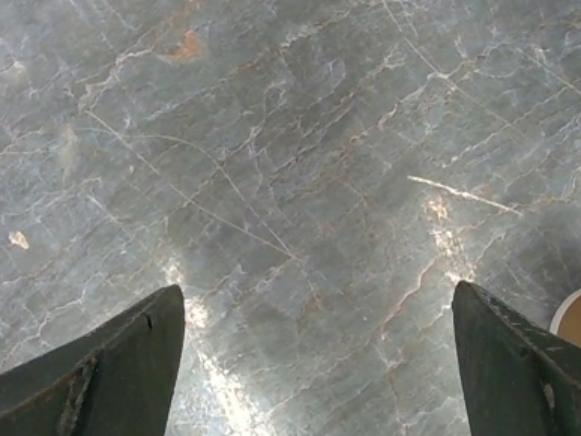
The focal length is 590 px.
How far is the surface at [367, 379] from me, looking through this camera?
Roughly 31.7 centimetres
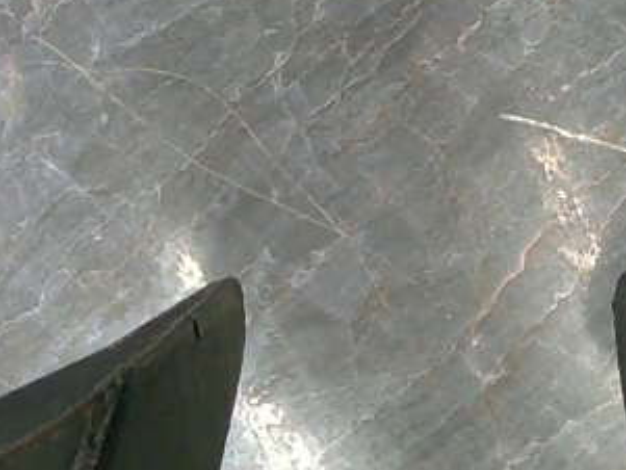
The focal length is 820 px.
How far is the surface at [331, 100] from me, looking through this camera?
Roughly 30.0 centimetres
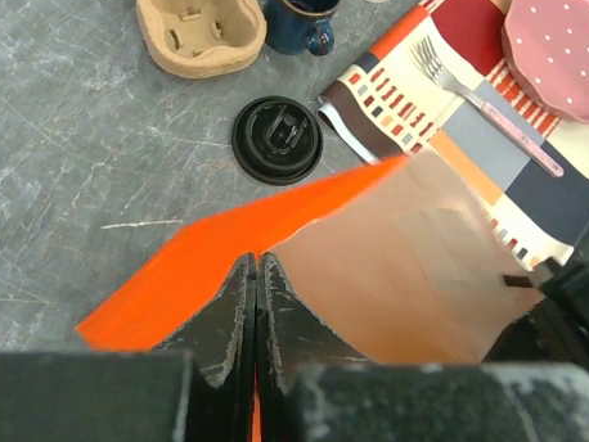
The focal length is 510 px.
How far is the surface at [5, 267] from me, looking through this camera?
Roughly 39.9 centimetres
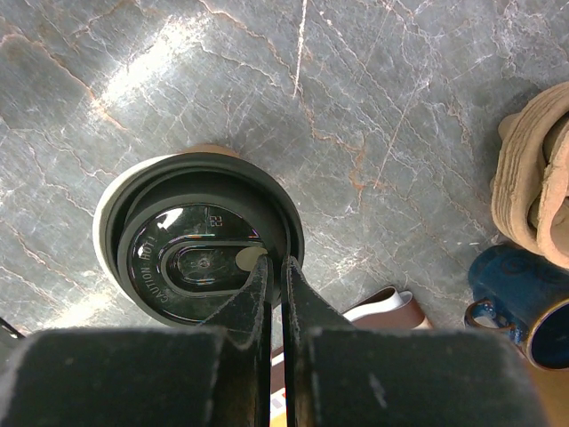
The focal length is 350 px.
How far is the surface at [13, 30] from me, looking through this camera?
Roughly 20.6 centimetres
